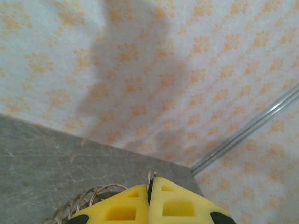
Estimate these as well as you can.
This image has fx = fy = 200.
(1) The spot at (132,196) to the spot at (7,85), how far? [centimeters] Leave out the unit.
Solution: 46.9
(2) Find the depth of the spot at (53,29). [centimeters] Leave out the unit.
Solution: 38.6
(3) How far is the spot at (278,125) away from the spot at (9,111)? [centimeters] Leave out the unit.
Solution: 89.4
(4) Which sits further from the lens, the spot at (85,128) or the spot at (132,196)?
Solution: spot at (85,128)
(5) Compute the depth of the spot at (160,91) in camera coordinates. [centimeters] Leave out the unit.
Solution: 57.8
